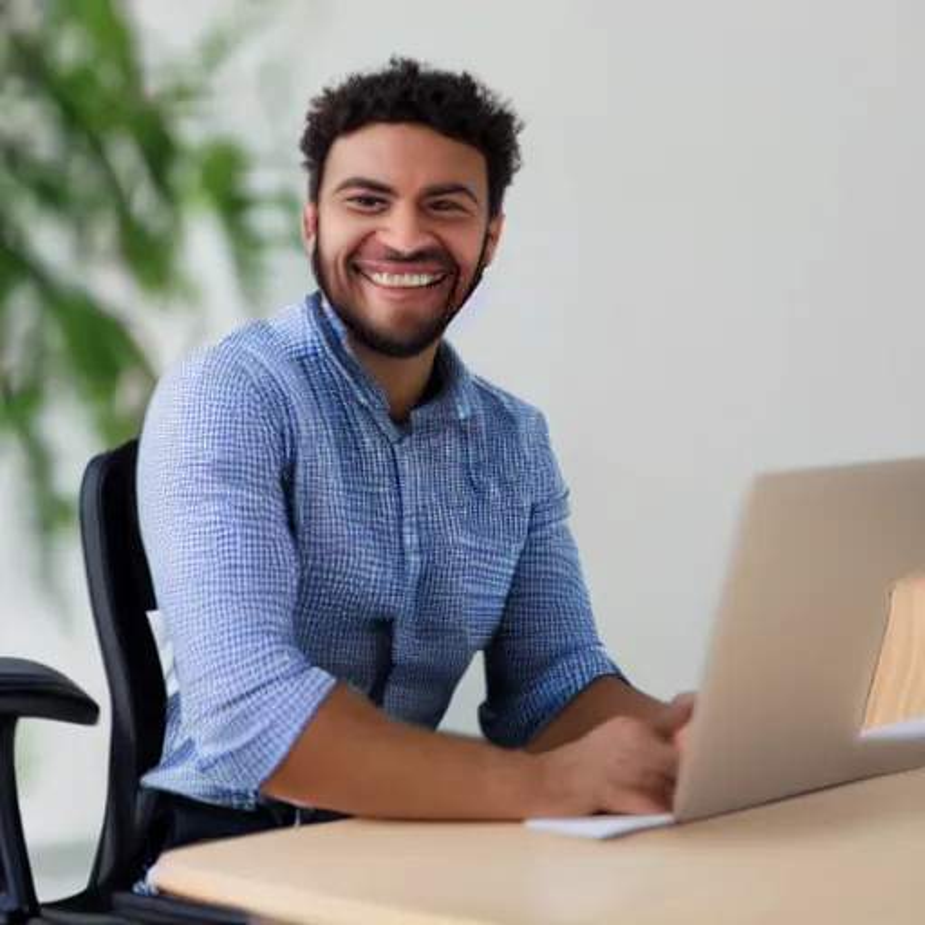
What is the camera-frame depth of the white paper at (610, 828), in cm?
171.1
